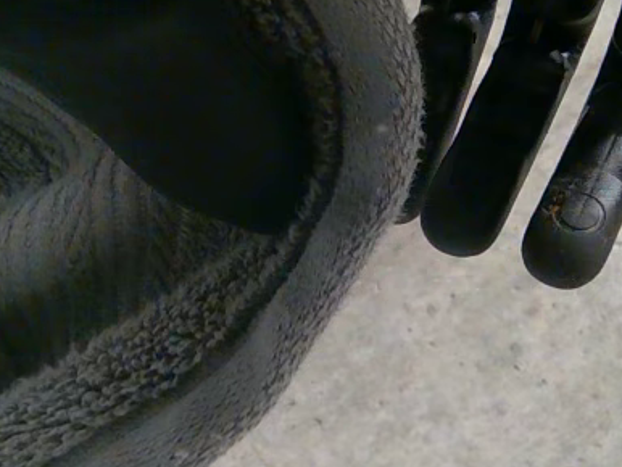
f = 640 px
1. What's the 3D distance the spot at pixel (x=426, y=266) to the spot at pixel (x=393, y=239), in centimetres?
around 5.2 centimetres
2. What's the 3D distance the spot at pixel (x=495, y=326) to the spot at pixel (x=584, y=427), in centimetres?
around 14.4 centimetres
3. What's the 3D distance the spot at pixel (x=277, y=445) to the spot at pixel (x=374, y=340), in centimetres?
around 17.0 centimetres
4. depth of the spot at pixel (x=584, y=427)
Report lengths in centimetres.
around 64.9 centimetres
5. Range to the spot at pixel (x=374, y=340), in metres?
around 0.743 metres
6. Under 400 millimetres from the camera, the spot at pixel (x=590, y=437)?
no
